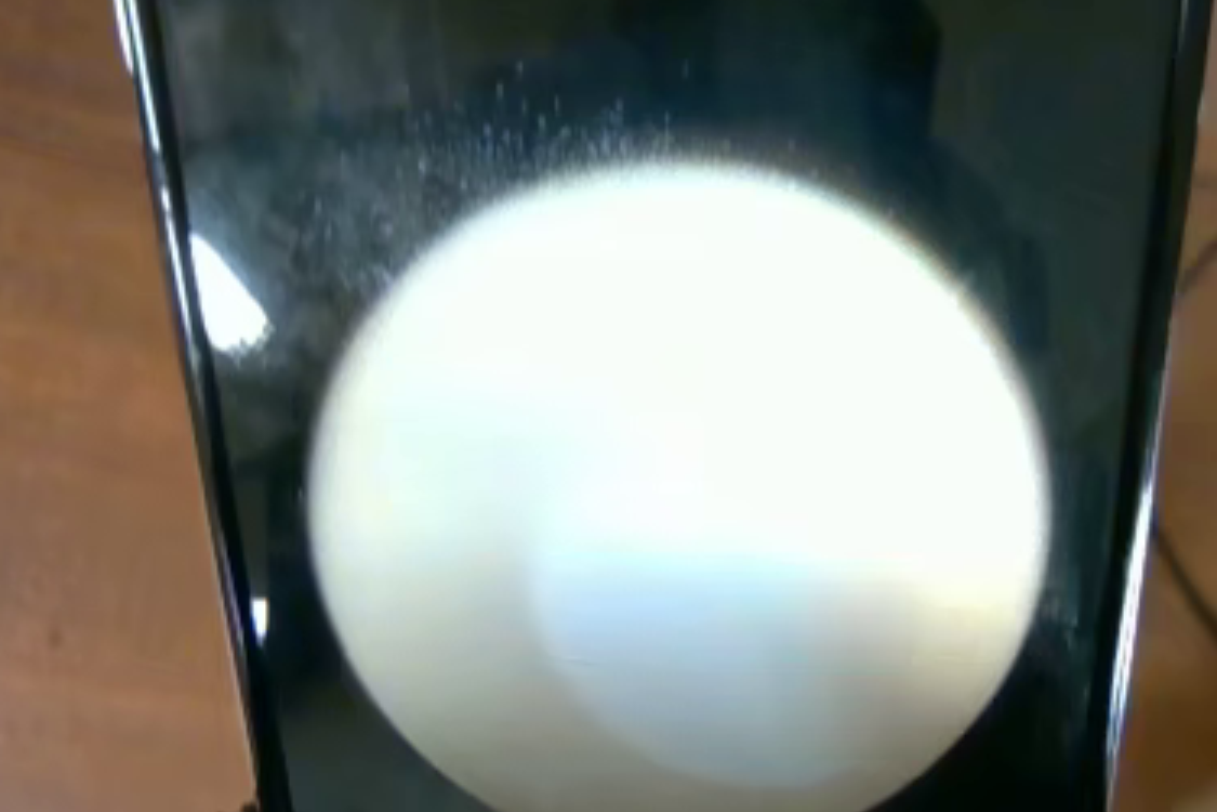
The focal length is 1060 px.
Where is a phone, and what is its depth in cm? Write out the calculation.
Pixel: (676, 514)
Edges: (209, 511), (1147, 511)
Span in pixels = 1147 − 209 = 938 px
Physical span ≈ 8.0 cm
Depth = focal length × physical span ÷ span in pixels = 1060 × 8.0 ÷ 938 = 9.0 cm
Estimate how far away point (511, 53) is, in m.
0.08
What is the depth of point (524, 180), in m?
0.08
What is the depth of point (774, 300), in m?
0.08
